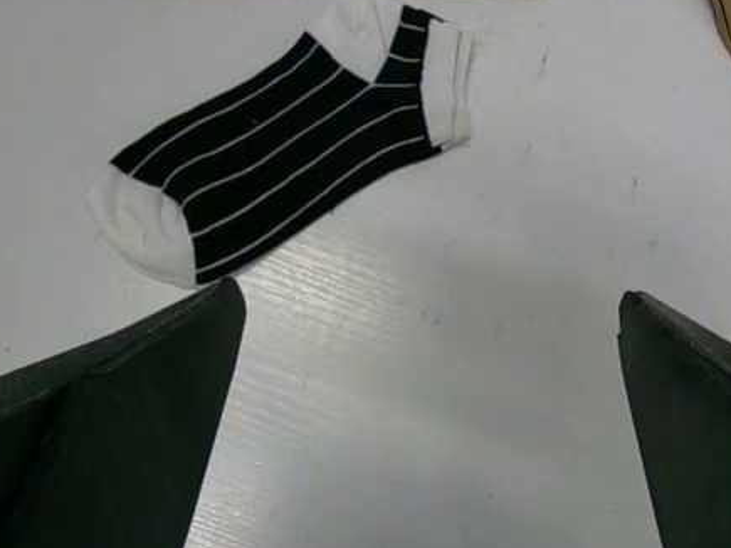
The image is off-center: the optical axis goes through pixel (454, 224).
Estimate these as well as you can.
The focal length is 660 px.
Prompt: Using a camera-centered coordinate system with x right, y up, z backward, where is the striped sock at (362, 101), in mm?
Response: -48, 64, -342

